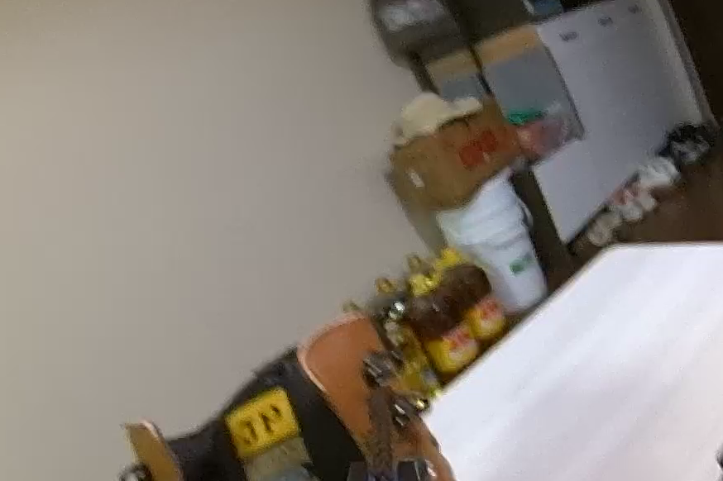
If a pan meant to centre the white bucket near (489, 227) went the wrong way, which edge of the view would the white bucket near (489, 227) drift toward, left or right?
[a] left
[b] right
b
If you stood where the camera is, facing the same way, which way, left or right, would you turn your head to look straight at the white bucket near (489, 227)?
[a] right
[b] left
a
